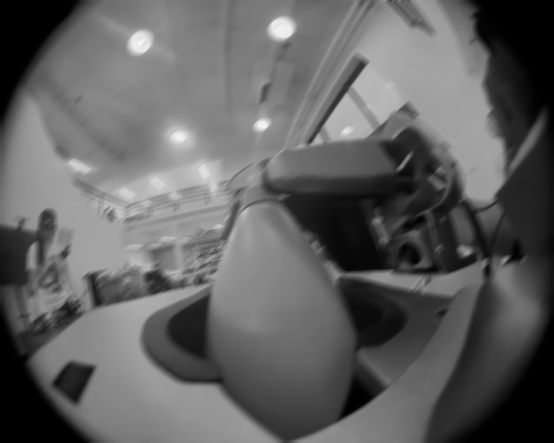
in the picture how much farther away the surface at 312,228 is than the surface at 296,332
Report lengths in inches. Around 3.2 inches deeper.
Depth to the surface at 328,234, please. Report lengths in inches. Maybe 4.6 inches.
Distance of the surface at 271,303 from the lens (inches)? Maybe 1.7 inches.
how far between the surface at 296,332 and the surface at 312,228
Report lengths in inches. ~3.5 inches
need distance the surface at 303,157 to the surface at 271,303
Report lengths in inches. Roughly 2.7 inches.
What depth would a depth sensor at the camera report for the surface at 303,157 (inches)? That's 2.5 inches.
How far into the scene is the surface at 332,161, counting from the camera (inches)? Maybe 2.2 inches.
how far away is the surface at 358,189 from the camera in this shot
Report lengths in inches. About 2.1 inches from the camera.
